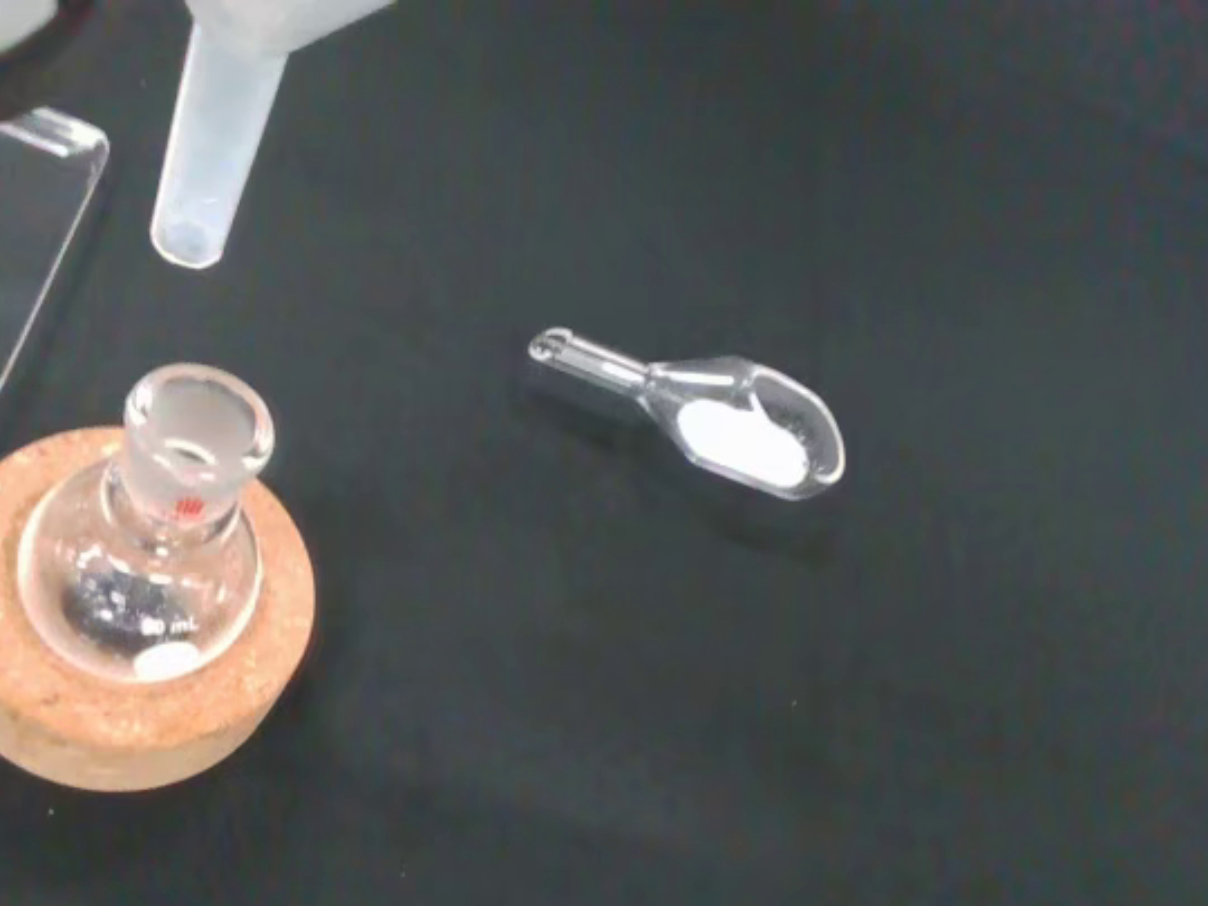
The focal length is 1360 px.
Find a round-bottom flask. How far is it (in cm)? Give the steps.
Position in the image: (142, 569)
Edges: (89, 467), (254, 604)
Apparent size = √((254 - 89)² + (604 - 467)²) = 214 px
Real size ≈ 4.5 cm
Distance from the camera = focal length · real size / apparent size = 1360 · 4.5 / 214 = 28.6 cm
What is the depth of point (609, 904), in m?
0.342
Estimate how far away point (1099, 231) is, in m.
0.587
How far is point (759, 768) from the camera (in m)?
0.381
